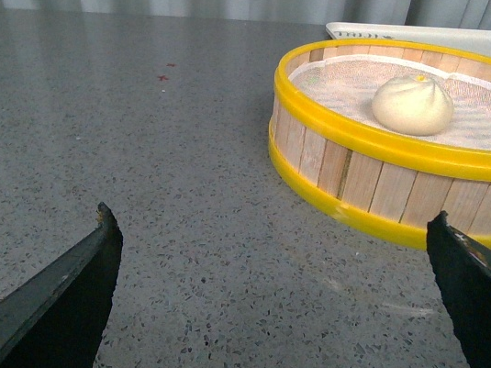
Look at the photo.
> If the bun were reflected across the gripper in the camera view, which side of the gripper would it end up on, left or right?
left
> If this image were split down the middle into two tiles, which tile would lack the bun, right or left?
left
